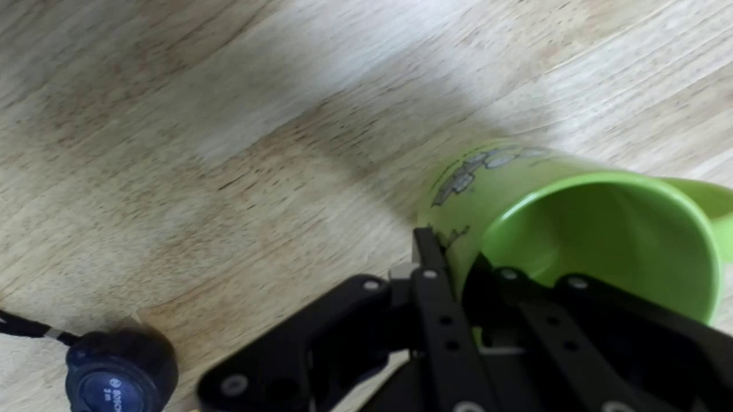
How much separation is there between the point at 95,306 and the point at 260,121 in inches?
6.50

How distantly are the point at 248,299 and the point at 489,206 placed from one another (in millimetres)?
189

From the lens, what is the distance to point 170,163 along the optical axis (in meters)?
0.245

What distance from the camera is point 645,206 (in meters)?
0.161

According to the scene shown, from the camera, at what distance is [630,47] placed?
238 mm

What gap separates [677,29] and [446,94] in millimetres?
133

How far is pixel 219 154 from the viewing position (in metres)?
0.245

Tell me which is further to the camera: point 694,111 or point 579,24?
point 694,111

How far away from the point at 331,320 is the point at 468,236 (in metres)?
0.064

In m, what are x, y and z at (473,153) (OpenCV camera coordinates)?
(0.052, -0.027, 0.207)

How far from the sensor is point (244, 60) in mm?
229

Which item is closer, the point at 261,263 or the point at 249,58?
the point at 249,58

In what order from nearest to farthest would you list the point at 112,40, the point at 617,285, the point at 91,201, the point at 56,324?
the point at 617,285 → the point at 112,40 → the point at 91,201 → the point at 56,324

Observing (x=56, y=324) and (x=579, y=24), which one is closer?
(x=579, y=24)

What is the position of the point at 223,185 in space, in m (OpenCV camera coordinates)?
(-0.086, -0.014, 0.251)

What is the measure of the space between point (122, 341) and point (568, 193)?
0.898 feet

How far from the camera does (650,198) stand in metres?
0.150

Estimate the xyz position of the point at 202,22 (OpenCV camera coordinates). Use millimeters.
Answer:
(-87, -98, 221)

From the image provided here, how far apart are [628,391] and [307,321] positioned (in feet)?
0.224

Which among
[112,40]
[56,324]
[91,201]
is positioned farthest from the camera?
[56,324]

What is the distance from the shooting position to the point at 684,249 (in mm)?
151

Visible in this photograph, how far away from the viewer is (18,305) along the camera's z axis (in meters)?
0.269

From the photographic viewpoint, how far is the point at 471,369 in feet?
0.263
